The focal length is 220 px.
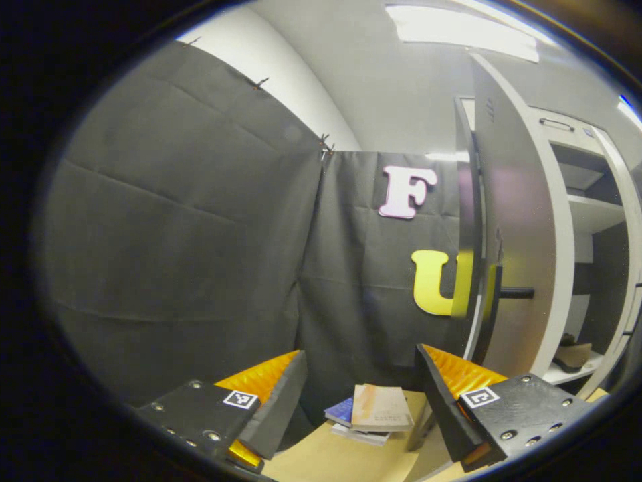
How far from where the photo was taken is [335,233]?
0.974 m

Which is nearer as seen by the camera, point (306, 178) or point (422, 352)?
point (422, 352)

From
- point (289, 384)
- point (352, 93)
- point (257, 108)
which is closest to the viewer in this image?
point (289, 384)

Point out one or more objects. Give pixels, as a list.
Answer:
- shoe cabinet (595, 221)
- wooden floor (328, 462)

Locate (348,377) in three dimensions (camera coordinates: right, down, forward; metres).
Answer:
(0.103, 0.755, 0.842)

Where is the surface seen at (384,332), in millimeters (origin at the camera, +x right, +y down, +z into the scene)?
(263, 453, 819)

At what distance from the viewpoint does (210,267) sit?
65.8cm

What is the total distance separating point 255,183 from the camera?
2.627 ft

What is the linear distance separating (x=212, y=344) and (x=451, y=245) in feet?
3.457

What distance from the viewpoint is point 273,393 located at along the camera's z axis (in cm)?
8.2

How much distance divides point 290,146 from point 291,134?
0.086 m

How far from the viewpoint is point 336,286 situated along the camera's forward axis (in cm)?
92.7

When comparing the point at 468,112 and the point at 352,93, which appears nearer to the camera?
the point at 468,112

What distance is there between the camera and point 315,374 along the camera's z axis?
89.9cm

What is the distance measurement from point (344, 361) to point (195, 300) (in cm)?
72.0

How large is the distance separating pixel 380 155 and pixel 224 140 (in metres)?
0.746

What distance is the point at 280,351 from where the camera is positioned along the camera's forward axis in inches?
35.19

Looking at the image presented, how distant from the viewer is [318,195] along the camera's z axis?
104.1 centimetres
